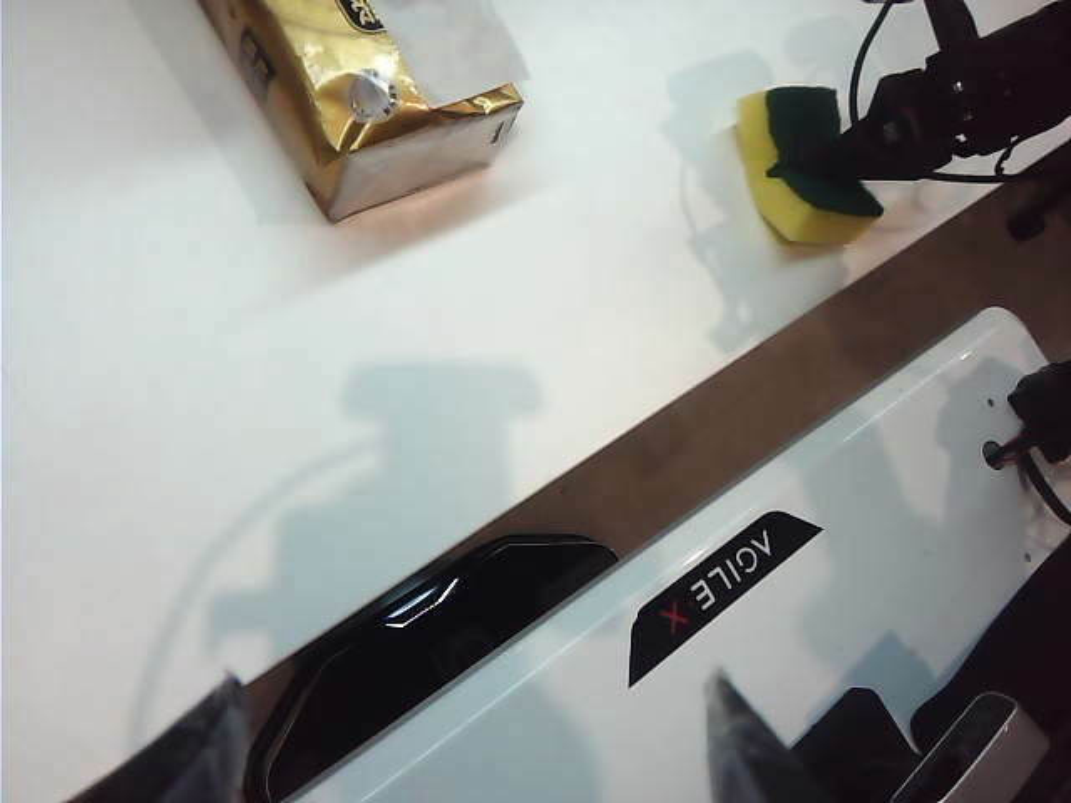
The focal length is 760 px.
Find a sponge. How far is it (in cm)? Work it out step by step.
Position in the image: (790, 121)
Edge pixels: (771, 91), (834, 243)
Span in the image = √((834 - 771)² + (243 - 91)²) = 165 px
Real span ≈ 10.3 cm
Depth = focal length × real span / span in the image = 760 × 10.3 / 165 = 47.4 cm
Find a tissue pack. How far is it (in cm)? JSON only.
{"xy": [322, 66], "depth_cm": 32.8}
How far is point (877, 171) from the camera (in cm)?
45.6
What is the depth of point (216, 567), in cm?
31.8
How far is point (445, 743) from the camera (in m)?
0.337
